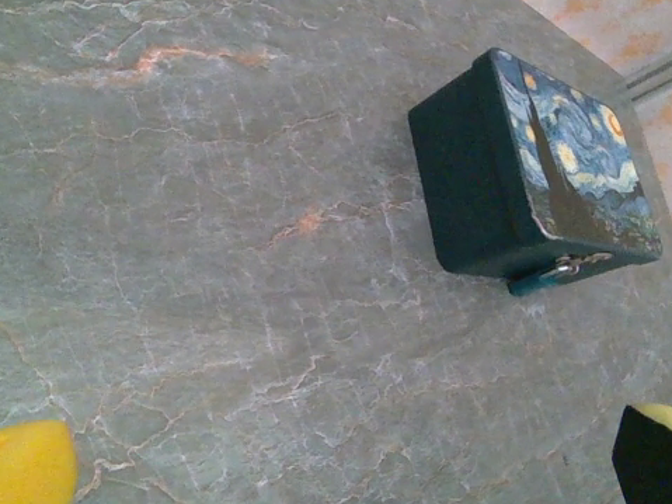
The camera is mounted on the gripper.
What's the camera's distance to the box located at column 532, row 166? around 12.5 in
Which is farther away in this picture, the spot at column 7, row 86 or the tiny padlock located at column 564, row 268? the tiny padlock located at column 564, row 268
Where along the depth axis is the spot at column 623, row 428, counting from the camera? around 3.6 in
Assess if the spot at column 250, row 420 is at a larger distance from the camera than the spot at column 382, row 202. nope
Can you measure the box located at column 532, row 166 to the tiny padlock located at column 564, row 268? around 3.6 in
